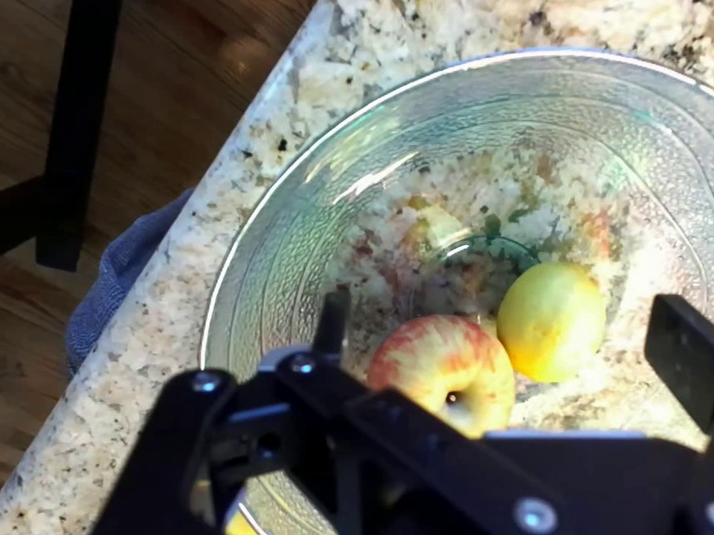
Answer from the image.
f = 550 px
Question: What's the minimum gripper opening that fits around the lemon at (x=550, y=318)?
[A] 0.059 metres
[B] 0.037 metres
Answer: A

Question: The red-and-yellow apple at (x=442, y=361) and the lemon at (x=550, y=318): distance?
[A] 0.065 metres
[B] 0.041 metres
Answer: A

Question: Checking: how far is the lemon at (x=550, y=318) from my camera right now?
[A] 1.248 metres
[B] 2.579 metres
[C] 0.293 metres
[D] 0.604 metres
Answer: C

